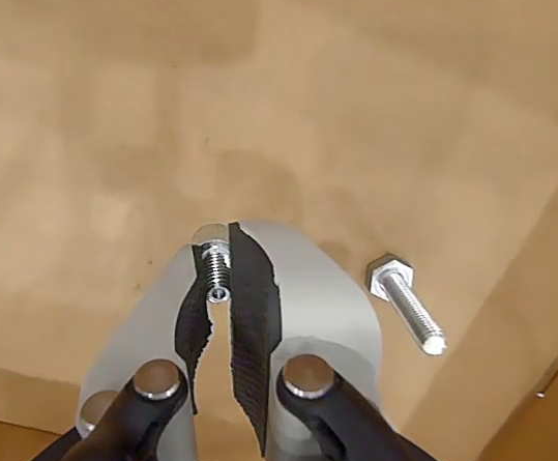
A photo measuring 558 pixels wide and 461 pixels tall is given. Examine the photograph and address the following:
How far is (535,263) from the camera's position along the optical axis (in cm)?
16.7

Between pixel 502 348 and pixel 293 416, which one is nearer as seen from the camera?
pixel 293 416

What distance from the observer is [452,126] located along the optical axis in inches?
5.74

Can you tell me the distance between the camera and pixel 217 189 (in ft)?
0.48

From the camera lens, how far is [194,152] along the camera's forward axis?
0.14m

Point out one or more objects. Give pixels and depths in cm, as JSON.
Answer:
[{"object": "small silver bolt", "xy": [216, 269], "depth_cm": 12.5}]

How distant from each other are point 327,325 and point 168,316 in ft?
0.11

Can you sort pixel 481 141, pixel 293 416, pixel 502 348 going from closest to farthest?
pixel 293 416 → pixel 481 141 → pixel 502 348

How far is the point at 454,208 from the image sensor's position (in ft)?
0.51

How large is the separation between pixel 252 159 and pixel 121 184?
0.04 metres

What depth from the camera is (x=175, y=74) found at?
0.437 feet

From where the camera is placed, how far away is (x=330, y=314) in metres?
0.10

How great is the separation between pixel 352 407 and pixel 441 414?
129 millimetres

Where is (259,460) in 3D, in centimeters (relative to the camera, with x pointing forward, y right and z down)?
(19.1, -1.0, 9.2)

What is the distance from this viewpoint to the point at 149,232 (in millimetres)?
151

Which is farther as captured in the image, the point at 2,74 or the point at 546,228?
the point at 546,228

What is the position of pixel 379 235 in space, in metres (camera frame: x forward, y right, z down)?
(0.158, 0.030, 0.002)

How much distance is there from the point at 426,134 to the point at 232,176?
0.06 m
